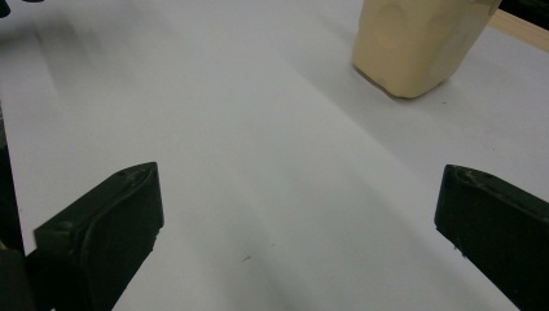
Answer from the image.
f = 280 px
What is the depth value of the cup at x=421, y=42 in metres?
0.211 m
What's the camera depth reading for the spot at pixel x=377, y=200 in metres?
0.206 m
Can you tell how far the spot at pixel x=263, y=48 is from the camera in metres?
0.313 m
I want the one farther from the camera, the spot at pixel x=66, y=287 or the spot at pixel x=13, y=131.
the spot at pixel x=13, y=131
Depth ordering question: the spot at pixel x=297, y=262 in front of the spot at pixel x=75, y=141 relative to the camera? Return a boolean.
true
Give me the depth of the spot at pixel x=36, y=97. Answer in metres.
0.270 m
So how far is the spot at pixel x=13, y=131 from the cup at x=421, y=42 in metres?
0.348 m
